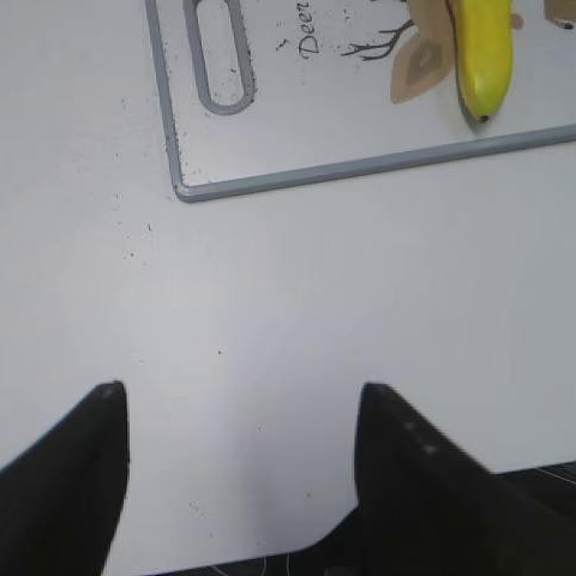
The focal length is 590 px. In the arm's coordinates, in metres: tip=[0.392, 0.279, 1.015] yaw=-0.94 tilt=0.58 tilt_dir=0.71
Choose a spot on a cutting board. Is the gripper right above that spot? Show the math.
Cutting board: pixel (285, 93)
Spot straight below the gripper: (255, 412)
Offset right in the image: about 0.020 m
Offset up in the image: about 0.218 m
Image right, in the arm's axes = (cos(yaw), sin(yaw)) = (cos(-0.94), sin(-0.94)) = (0.590, -0.808)
Image up, in the arm's axes = (-sin(yaw), cos(yaw)) = (0.808, 0.590)
Move = offset right * image right + offset up * image up = 0.020 * (0.590, -0.808) + 0.218 * (0.808, 0.590) = (0.188, 0.112) m
New position = tip + move = (0.392, 0.279) + (0.188, 0.112) = (0.580, 0.391) m
Distance to move = sqrt(0.188^2 + 0.112^2) = 0.219 m
Lined up (within 0.02 m)? 0.219 >= 0.02, so no
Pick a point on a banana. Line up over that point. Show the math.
Banana: pixel (483, 21)
Spot straight below the gripper: (255, 412)
Offset right in the image: about 0.145 m
Offset up in the image: about 0.248 m
Image right, in the arm's axes = (cos(yaw), sin(yaw)) = (cos(-0.94), sin(-0.94)) = (0.590, -0.808)
Image up, in the arm's axes = (-sin(yaw), cos(yaw)) = (0.808, 0.590)
Move = offset right * image right + offset up * image up = 0.145 * (0.590, -0.808) + 0.248 * (0.808, 0.590) = (0.286, 0.029) m
New position = tip + move = (0.392, 0.279) + (0.286, 0.029) = (0.678, 0.308) m
Distance to move = sqrt(0.286^2 + 0.029^2) = 0.287 m
Lined up already (within 0.02 m)? 0.287 >= 0.02, so no
